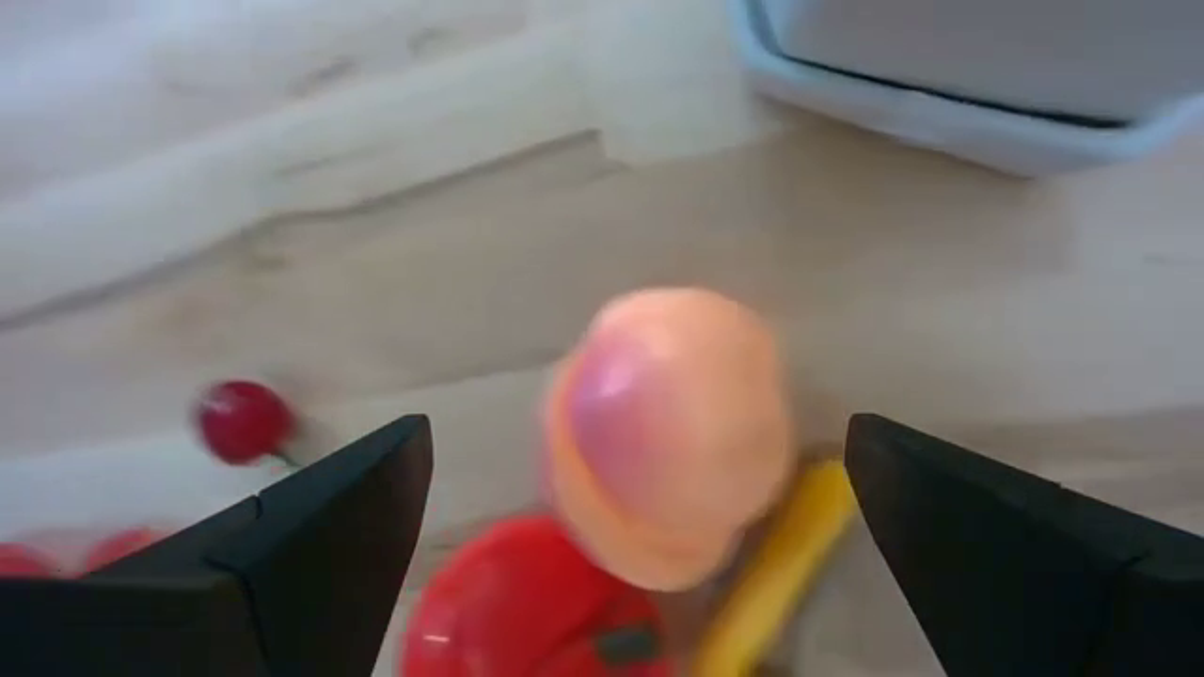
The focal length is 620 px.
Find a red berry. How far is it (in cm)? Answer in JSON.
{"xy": [245, 416], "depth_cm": 16.6}
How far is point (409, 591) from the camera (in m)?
0.17
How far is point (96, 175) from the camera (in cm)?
20.2
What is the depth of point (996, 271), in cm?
13.4
